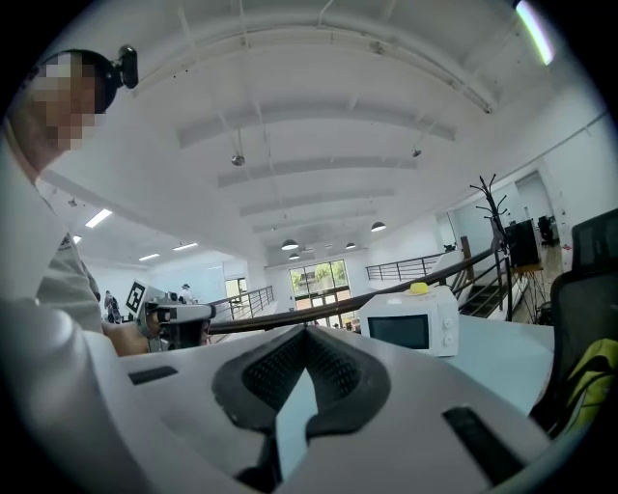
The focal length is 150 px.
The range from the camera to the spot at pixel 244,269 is 488 cm.
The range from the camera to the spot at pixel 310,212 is 529 cm.
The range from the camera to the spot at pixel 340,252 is 720 cm.
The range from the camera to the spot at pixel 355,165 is 323 cm.
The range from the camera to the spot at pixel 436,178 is 310 cm.
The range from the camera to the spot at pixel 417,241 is 444 cm.
